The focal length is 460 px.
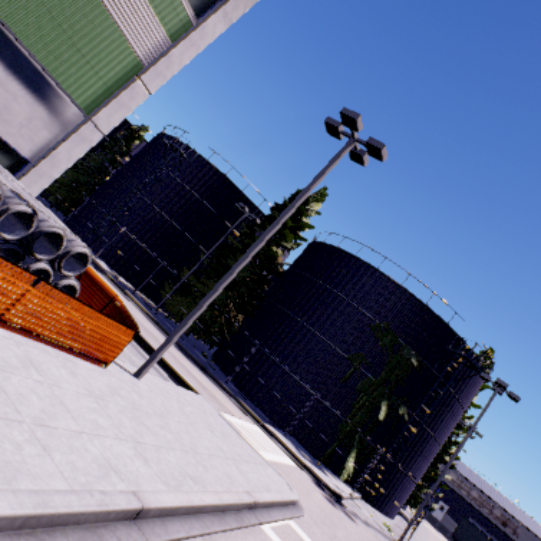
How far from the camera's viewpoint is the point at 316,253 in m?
36.0

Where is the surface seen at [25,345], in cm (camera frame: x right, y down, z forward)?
(-448, 133, 935)

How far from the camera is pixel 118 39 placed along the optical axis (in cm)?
1700

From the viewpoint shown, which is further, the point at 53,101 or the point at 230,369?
the point at 230,369

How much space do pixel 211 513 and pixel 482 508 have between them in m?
77.4

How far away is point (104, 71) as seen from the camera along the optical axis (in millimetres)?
17334

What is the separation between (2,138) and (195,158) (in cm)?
2610

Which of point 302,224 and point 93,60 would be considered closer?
point 93,60

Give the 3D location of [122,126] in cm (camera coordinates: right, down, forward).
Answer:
(-1633, -1645, 5330)

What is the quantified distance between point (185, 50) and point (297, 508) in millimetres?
17500

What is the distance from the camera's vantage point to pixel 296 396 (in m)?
30.1

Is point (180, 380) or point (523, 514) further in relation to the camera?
point (523, 514)

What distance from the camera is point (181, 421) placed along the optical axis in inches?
510

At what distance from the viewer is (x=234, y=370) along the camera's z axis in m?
33.0

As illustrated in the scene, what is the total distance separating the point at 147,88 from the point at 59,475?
16025 mm

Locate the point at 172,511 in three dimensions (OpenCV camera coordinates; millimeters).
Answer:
(-1499, 3852, 8020)

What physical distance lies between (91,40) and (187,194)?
24711mm

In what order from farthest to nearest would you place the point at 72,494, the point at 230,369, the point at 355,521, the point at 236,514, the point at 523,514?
the point at 523,514 → the point at 230,369 → the point at 355,521 → the point at 236,514 → the point at 72,494

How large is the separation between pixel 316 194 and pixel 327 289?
10.3 metres

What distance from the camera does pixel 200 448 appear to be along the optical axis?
12.0m

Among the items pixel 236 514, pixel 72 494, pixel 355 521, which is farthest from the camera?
pixel 355 521

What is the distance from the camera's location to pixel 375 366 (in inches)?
1180

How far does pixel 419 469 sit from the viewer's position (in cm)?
3232
